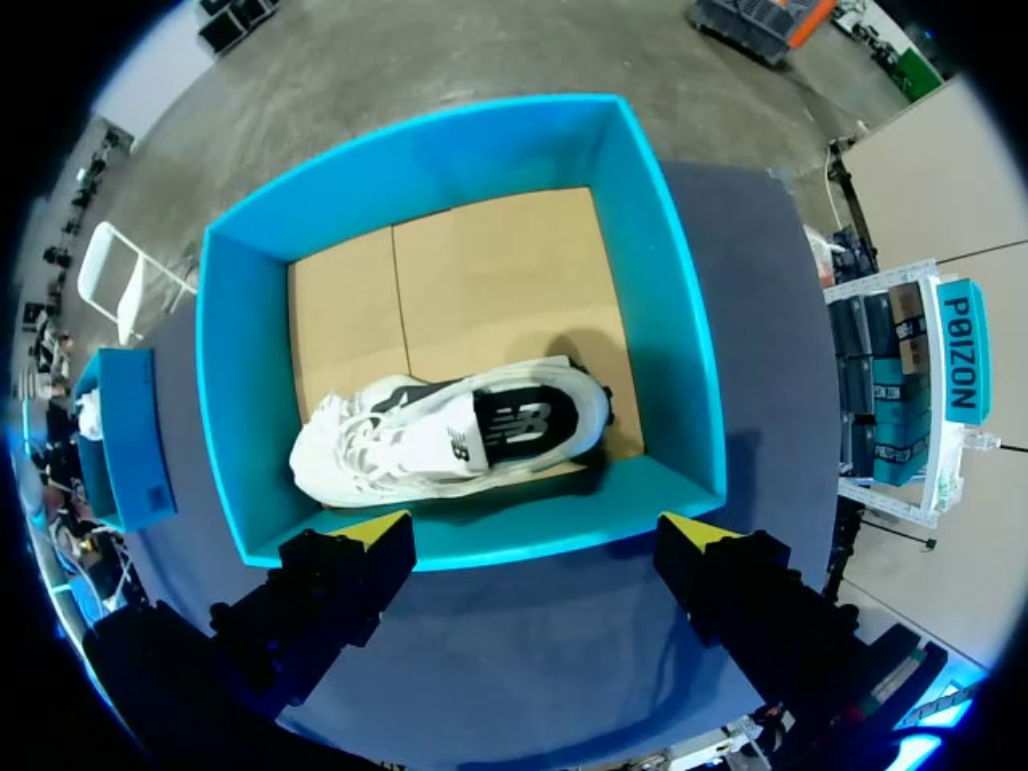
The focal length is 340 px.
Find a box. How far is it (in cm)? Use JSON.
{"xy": [461, 156], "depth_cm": 22.4}
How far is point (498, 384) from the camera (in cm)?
23.1
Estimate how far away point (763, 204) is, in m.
0.32
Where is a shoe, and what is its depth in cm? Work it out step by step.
Location: (408, 440)
Endpoints: (443, 383), (457, 495)
Apparent size = √((457 − 443)² + (495 − 383)²) = 113 px
True size ≈ 7.9 cm
Distance = focal length × true size ÷ apparent size = 340 × 7.9 ÷ 113 = 23.8 cm
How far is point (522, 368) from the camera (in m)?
0.23
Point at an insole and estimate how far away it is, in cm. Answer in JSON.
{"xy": [522, 421], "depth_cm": 27.1}
